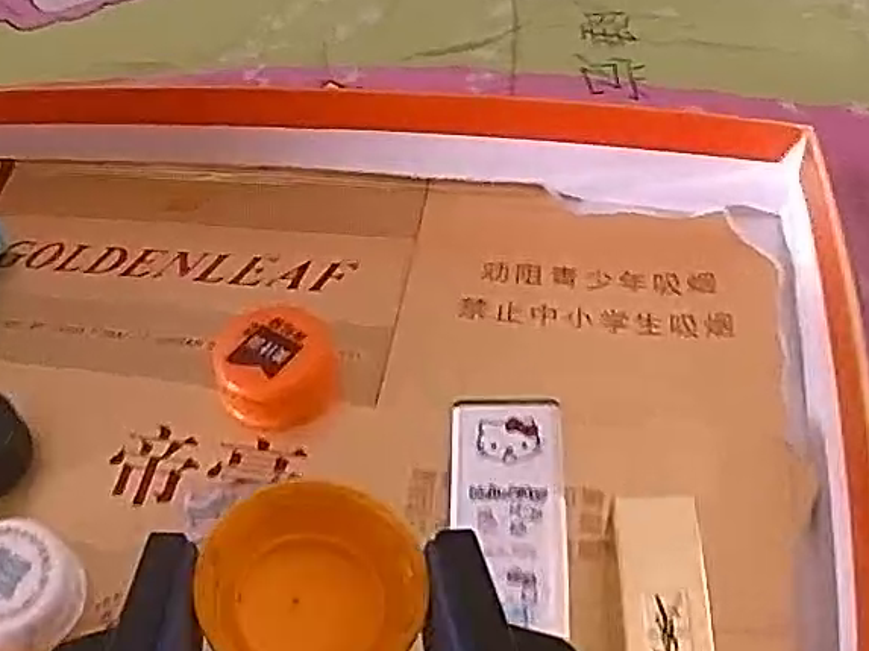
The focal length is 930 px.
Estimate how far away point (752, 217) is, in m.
0.248
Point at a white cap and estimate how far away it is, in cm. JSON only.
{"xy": [17, 583], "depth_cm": 19.2}
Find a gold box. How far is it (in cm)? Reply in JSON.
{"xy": [661, 610], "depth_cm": 16.6}
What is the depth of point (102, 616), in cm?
19.8
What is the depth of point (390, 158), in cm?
27.6
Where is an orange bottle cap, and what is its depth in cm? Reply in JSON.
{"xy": [313, 610], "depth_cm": 11.6}
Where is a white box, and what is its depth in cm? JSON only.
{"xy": [510, 519], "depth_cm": 18.8}
